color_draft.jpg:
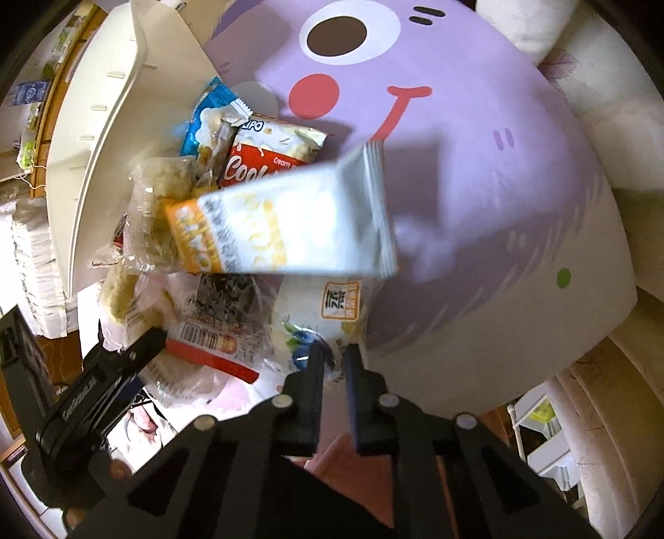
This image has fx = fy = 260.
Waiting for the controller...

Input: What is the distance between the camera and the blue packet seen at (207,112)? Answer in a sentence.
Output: In this image, the depth of the blue packet seen at (207,112) is roughly 125 mm.
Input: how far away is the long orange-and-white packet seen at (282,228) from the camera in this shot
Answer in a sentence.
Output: The long orange-and-white packet seen at (282,228) appears at a camera distance of 106 mm.
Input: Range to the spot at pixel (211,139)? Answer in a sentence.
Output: The range from the camera to the spot at pixel (211,139) is 136 mm.
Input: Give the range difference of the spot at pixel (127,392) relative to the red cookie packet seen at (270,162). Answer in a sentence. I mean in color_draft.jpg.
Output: The depth gap between the red cookie packet seen at (270,162) and the farther spot at pixel (127,392) is 22 mm.
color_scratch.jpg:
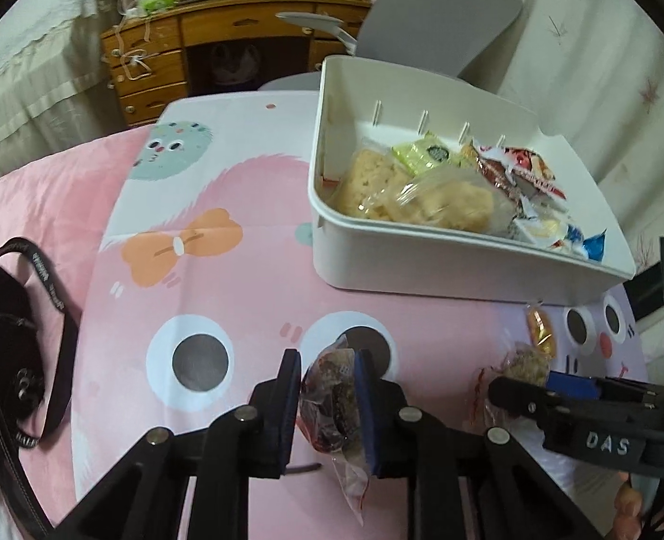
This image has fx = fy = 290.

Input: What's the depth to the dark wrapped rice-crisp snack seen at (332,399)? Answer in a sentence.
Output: Relative to the camera, the dark wrapped rice-crisp snack seen at (332,399) sits at a depth of 106 mm.
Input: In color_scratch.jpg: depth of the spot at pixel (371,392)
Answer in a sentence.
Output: Along the camera's viewing axis, the spot at pixel (371,392) is 90 mm out.
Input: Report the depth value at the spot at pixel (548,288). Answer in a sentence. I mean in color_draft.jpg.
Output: The z-distance from the camera to the spot at pixel (548,288) is 118 mm.
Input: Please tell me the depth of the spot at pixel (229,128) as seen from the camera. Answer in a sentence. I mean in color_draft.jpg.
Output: The z-distance from the camera to the spot at pixel (229,128) is 133 mm.
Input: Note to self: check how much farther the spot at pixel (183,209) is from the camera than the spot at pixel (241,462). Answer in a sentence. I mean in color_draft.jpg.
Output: The distance from the camera to the spot at pixel (183,209) minus the distance to the spot at pixel (241,462) comes out to 62 mm.
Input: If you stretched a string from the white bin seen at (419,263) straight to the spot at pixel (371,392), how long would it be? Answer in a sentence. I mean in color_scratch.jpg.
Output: The distance of the white bin seen at (419,263) from the spot at pixel (371,392) is about 100 mm.
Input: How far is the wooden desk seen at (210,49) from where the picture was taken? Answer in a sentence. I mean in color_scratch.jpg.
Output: In camera coordinates, the wooden desk seen at (210,49) has a depth of 1036 mm.
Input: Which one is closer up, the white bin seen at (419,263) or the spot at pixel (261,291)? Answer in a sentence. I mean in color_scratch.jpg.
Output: Comparing the white bin seen at (419,263) with the spot at pixel (261,291), the nearer to the camera is the white bin seen at (419,263).
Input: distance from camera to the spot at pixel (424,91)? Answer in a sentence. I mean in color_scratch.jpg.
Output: The range from the camera to the spot at pixel (424,91) is 285 mm.
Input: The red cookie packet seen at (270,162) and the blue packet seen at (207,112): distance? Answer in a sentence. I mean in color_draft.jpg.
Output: The 3D distance between the red cookie packet seen at (270,162) and the blue packet seen at (207,112) comes to 65 mm.
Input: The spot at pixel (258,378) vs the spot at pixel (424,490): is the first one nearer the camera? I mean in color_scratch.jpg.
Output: no
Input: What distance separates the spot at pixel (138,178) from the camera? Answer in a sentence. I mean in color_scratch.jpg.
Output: The spot at pixel (138,178) has a depth from the camera of 256 mm.
